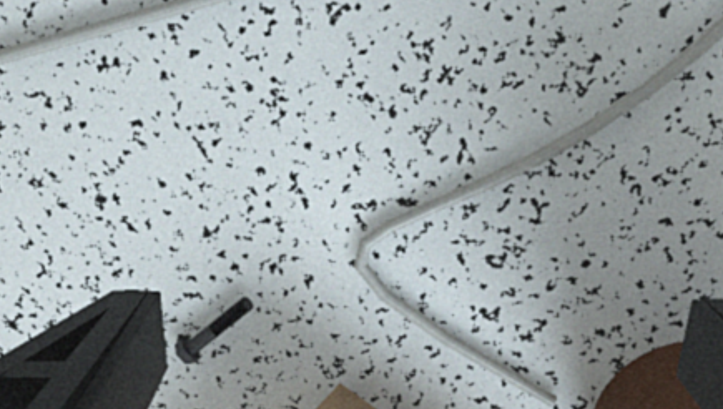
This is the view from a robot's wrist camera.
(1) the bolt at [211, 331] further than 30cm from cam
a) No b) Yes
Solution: a
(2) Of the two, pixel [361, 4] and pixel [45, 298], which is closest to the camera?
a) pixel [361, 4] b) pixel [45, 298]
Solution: a
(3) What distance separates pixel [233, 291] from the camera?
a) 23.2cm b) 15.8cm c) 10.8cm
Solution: a
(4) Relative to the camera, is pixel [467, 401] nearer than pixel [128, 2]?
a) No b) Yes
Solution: a
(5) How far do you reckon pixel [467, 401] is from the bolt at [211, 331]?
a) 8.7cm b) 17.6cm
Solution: a
